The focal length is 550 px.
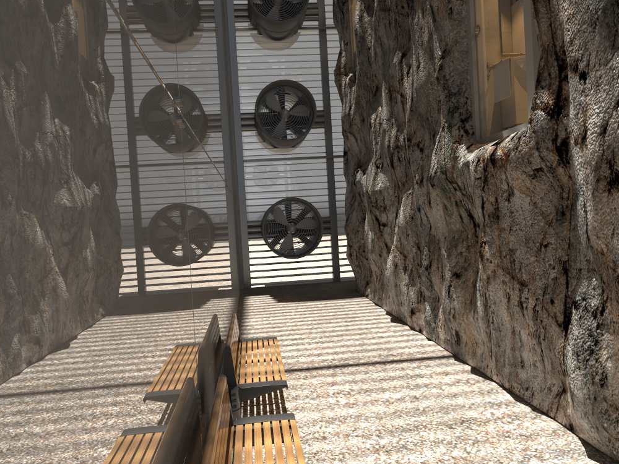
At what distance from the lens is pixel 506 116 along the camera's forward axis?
6136 mm

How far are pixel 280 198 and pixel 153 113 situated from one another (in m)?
13.4

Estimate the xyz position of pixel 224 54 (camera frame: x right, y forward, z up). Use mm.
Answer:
(-2002, 12943, 4186)

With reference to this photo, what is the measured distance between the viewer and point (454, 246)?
6.82 m

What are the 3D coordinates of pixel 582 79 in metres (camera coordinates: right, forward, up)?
(1.94, 3.90, 1.08)

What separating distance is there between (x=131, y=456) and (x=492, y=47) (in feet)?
19.6

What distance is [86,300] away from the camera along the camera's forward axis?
1239mm

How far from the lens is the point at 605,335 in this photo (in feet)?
12.6

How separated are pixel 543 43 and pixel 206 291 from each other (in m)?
3.45

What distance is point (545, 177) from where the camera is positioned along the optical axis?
4697mm

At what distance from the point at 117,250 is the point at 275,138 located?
12.9m

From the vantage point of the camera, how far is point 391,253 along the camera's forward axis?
9427 mm

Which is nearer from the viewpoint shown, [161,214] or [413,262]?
[161,214]

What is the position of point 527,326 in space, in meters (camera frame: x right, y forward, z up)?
(2.00, 5.04, -0.88)

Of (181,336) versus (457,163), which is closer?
(181,336)

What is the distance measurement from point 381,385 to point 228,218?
4375 millimetres

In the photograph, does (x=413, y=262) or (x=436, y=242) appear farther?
(x=413, y=262)

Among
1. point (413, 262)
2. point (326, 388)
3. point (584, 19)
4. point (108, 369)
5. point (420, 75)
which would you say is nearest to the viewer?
point (108, 369)

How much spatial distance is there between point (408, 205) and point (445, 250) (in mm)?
1762

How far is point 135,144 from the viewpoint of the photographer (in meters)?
1.89

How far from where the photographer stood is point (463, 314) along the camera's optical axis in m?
6.49

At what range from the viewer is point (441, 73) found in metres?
6.52

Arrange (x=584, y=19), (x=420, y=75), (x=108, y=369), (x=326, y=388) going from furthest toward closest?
1. (x=420, y=75)
2. (x=326, y=388)
3. (x=584, y=19)
4. (x=108, y=369)
